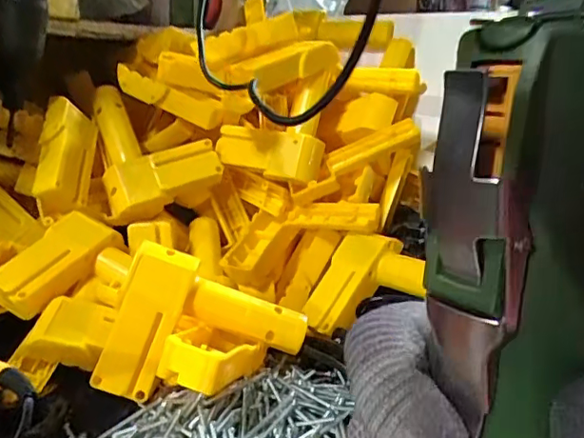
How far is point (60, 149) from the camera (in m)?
0.491
